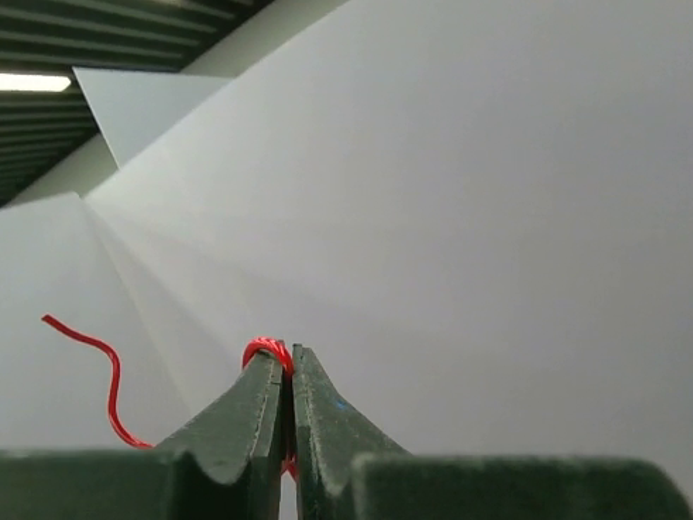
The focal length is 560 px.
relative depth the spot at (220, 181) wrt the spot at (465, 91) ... 151mm
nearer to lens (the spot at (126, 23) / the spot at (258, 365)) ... the spot at (258, 365)
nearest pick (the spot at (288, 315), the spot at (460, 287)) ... the spot at (460, 287)
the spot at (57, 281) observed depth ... 838mm
